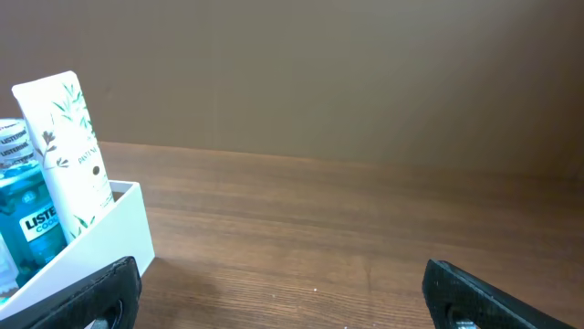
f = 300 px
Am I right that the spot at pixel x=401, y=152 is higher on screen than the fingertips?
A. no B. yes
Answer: B
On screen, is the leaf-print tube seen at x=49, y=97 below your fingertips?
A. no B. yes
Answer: A
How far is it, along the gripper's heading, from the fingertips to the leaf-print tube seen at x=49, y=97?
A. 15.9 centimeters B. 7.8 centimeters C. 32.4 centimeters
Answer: A
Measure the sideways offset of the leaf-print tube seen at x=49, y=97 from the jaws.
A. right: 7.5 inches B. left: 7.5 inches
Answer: B
